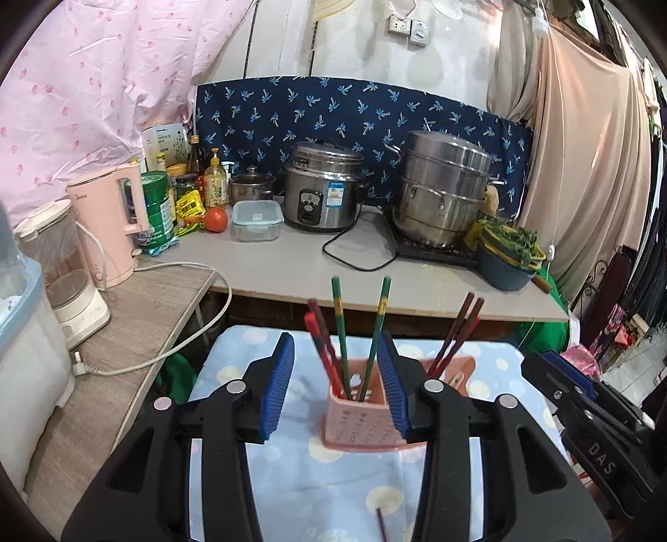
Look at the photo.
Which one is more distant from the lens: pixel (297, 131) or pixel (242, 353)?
pixel (297, 131)
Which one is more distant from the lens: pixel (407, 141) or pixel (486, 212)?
pixel (486, 212)
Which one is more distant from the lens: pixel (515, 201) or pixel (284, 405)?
pixel (515, 201)
